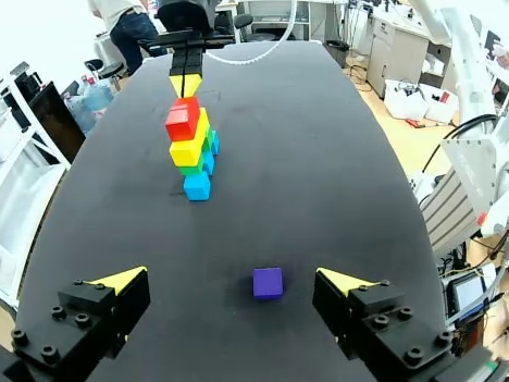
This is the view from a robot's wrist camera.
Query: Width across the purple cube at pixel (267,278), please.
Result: Just about 0.030 m.
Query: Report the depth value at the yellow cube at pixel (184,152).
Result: Depth: 0.281 m.
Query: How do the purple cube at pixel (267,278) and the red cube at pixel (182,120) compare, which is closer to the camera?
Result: It's the purple cube.
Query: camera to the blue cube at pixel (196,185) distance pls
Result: It's roughly 0.317 m from the lens.
